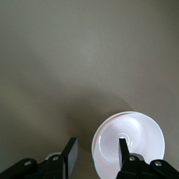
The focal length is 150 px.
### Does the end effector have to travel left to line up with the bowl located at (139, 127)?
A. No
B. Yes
A. No

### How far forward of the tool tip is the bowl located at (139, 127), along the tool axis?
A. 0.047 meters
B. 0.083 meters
B. 0.083 meters

